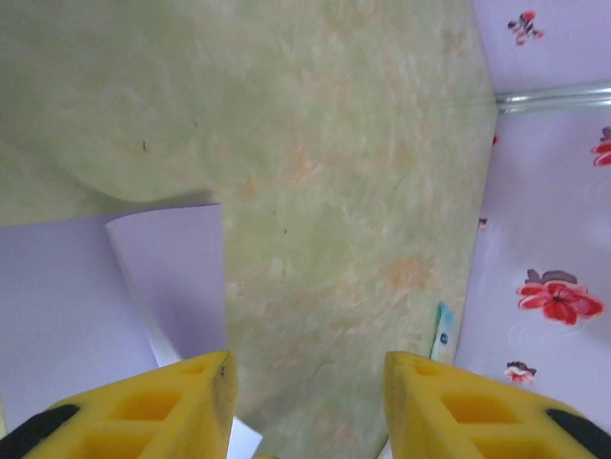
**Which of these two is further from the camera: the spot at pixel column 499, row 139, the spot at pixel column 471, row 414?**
the spot at pixel column 499, row 139

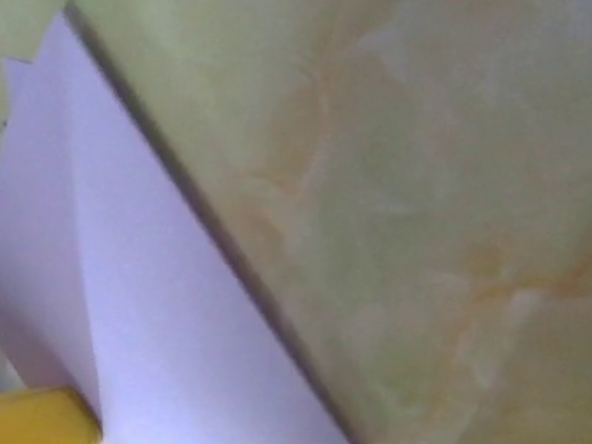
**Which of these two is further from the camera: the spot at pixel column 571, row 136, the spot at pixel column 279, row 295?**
the spot at pixel column 279, row 295

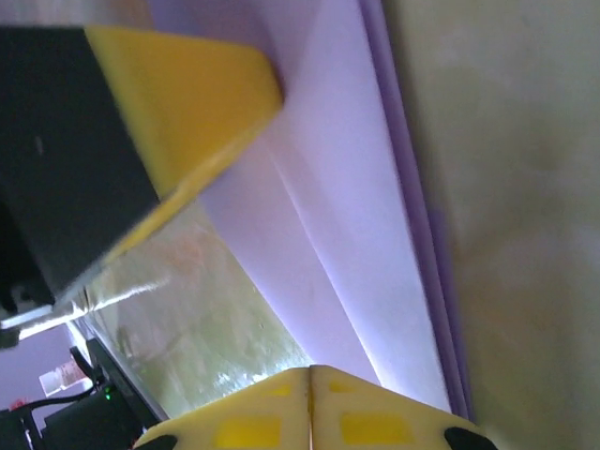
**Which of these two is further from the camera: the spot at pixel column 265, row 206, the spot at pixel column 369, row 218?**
the spot at pixel column 265, row 206

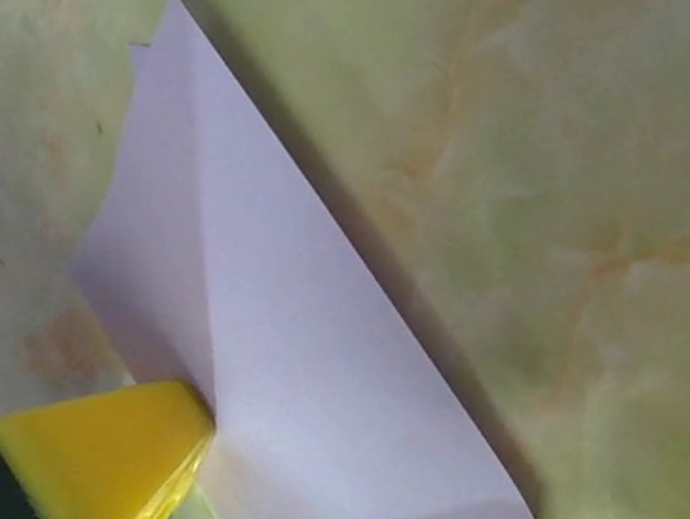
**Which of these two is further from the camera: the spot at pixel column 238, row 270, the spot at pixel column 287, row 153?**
the spot at pixel column 238, row 270

